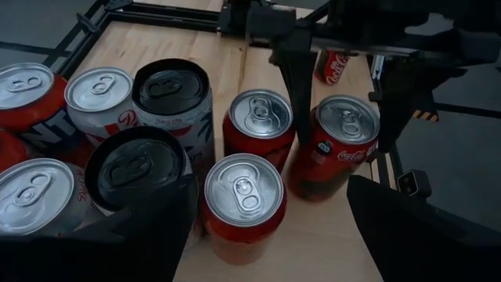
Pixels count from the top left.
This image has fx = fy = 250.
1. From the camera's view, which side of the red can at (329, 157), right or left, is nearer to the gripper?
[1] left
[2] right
1
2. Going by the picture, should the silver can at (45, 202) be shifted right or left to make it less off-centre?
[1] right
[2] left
1
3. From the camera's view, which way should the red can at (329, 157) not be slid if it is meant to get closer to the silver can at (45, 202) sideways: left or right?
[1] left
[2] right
2
